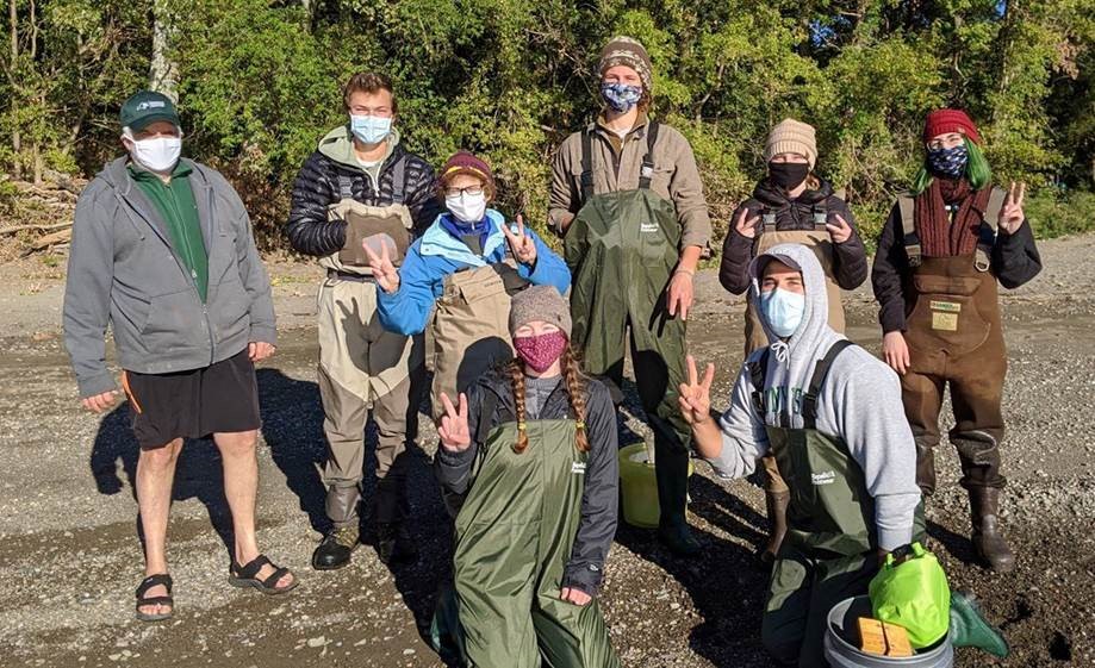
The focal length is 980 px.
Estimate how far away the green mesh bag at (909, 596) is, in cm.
332.0
